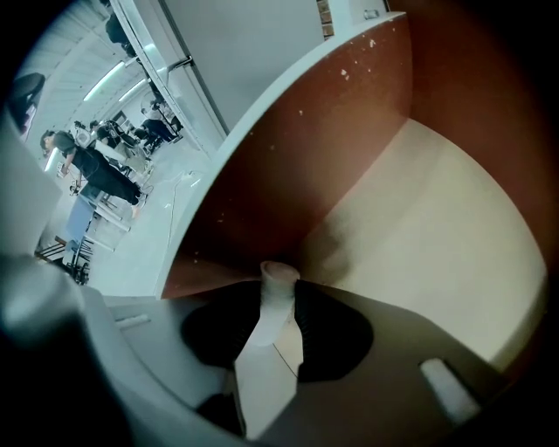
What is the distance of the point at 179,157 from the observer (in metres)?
1.581

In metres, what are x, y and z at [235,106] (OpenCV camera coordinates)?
(-0.126, -0.316, 0.297)

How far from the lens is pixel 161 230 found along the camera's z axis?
2.987ft

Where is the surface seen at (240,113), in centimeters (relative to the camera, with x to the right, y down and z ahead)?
(-11.6, -30.8, 32.1)

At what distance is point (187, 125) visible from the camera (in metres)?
0.582

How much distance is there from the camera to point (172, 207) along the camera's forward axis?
1.021 m

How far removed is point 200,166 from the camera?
1236mm

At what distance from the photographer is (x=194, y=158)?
138.8 cm

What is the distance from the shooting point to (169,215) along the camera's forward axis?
0.976 metres

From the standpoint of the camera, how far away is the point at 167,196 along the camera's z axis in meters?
1.139

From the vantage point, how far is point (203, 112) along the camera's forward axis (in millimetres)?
251
